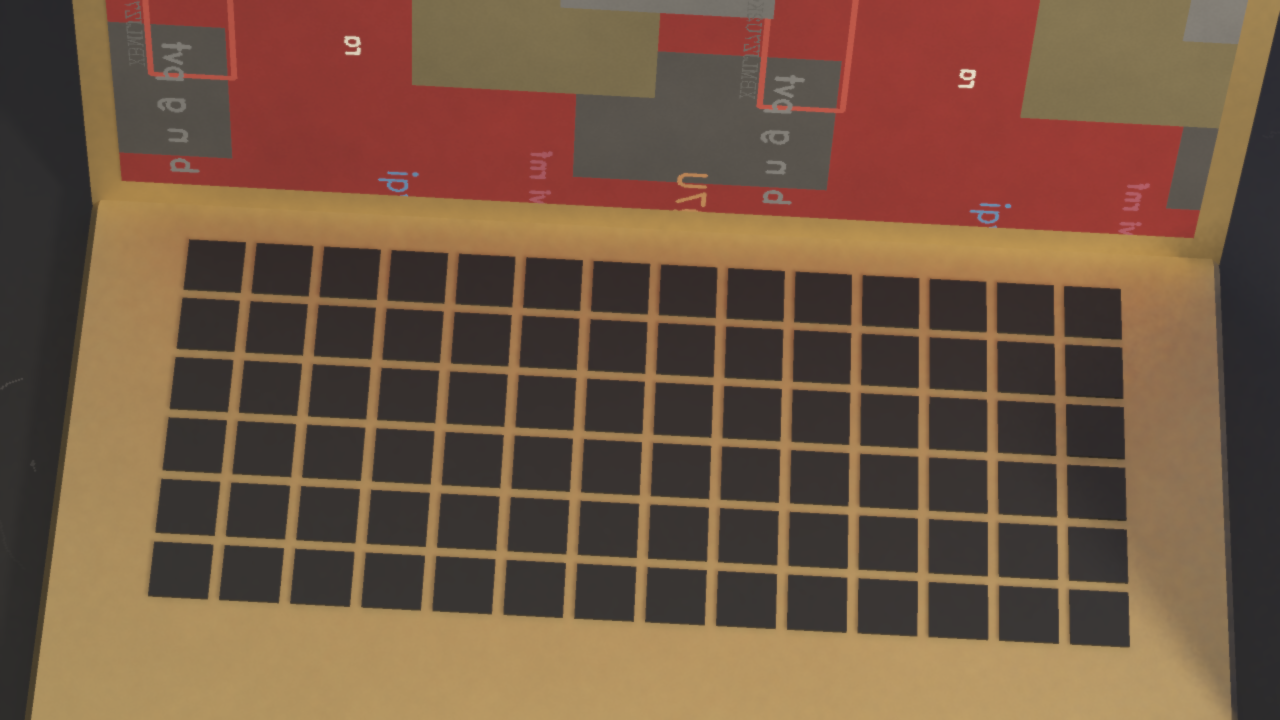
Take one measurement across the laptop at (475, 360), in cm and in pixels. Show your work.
Physical span ≈ 32.0 cm
Opposite edges: (72, 360), (1222, 360)
Span in pixels = 1222 - 72 = 1150 px
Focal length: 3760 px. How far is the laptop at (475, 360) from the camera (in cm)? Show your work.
Depth = focal length × physical span / span in pixels = 3760 × 32.0 / 1150 = 104.6 cm
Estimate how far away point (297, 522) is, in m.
1.016
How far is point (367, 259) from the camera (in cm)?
105.6
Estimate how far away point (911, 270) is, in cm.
106.2
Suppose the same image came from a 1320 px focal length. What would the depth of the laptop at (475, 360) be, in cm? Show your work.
Depth = focal length × physical span / span in pixels = 1320 × 32.0 / 1150 = 36.7 cm
